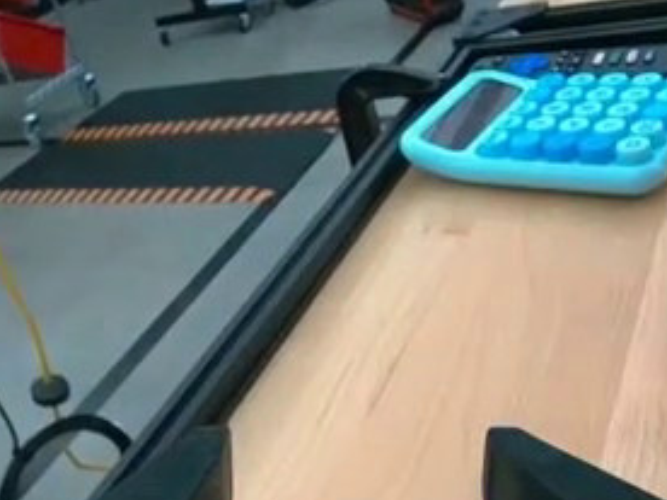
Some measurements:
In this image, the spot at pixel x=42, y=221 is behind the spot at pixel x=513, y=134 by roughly 7 feet.
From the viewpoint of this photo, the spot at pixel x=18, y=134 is 12 feet away.
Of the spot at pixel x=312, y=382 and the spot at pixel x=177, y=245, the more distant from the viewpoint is the spot at pixel x=177, y=245.
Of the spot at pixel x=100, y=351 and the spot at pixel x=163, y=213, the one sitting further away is the spot at pixel x=163, y=213.
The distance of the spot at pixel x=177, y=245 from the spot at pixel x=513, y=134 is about 6 feet.
